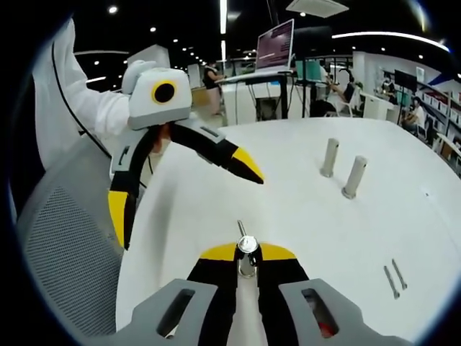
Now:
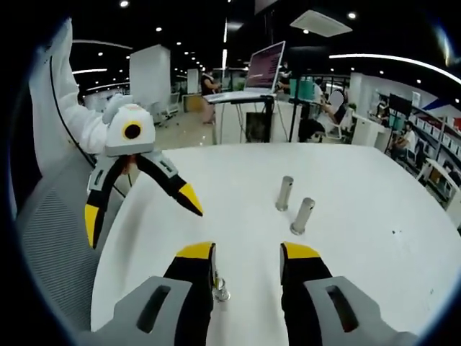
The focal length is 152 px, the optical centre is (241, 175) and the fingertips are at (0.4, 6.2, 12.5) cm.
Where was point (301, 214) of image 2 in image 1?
[353, 175]
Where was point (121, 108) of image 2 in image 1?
[145, 72]
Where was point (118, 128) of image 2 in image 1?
[145, 91]
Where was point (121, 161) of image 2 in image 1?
[151, 134]
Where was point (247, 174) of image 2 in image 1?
[282, 146]
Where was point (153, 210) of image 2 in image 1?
[185, 193]
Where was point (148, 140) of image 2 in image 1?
[185, 104]
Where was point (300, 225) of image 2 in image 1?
[352, 188]
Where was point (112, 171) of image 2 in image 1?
[141, 147]
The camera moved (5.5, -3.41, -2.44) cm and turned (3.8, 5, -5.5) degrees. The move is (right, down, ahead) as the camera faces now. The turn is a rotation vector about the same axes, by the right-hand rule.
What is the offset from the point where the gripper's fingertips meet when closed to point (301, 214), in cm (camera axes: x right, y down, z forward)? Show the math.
Same point in image 1: (353, 175)
Lens distortion: too large to triangulate
Depth ≈ 21.1 cm
Right of the camera ≈ 9.0 cm
Down from the camera ≈ 5.9 cm
Offset = (right, down, depth) − fingertips = (9.0, 5.9, 21.1) − (0.4, 6.2, 12.5) = (8.6, -0.3, 8.6) cm
Is that point where the fingertips would close? no
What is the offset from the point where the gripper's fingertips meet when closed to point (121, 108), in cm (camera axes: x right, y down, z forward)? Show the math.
Same point in image 1: (145, 72)
Lens distortion: too large to triangulate
Depth ≈ 13.9 cm
Right of the camera ≈ -15.9 cm
Down from the camera ≈ -8.9 cm
Offset = (right, down, depth) − fingertips = (-15.9, -8.9, 13.9) − (0.4, 6.2, 12.5) = (-16.3, -15.1, 1.4) cm
Is that point where the fingertips would close? no
